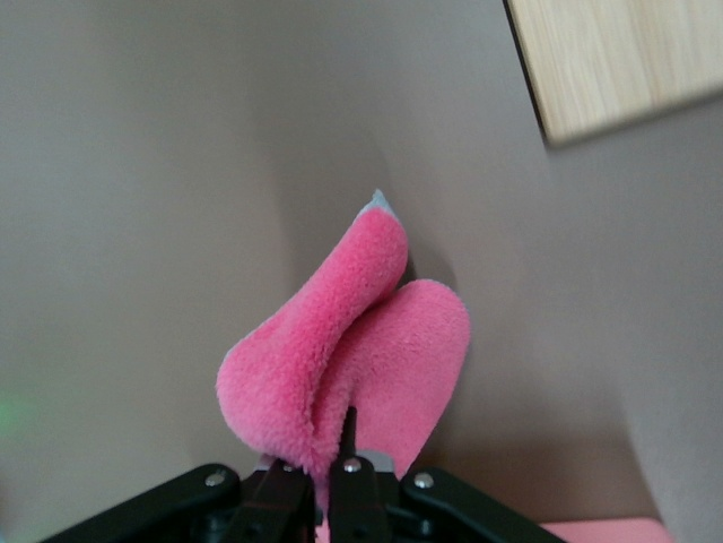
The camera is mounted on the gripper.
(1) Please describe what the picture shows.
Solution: A black gripper holds a folded, fuzzy pink cloth above a grey surface, with part of a light wooden object at the upper right and a pink object at the bottom edge.
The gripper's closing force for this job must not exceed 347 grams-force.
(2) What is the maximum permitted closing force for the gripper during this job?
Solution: The maximum permitted closing force is 347 grams-force.
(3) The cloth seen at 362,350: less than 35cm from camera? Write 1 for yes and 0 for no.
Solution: 1
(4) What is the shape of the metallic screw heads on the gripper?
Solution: Round.
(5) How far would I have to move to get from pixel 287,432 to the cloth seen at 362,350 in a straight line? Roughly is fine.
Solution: 5cm
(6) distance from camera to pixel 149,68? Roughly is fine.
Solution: 34cm
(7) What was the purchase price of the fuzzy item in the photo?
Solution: The photo cannot show that.
